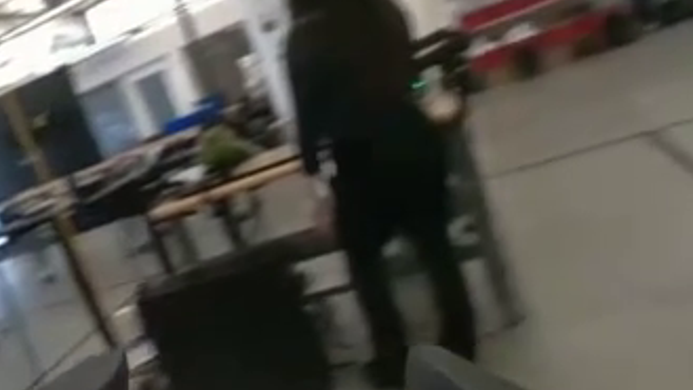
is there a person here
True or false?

True.

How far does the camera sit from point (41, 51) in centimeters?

491cm.

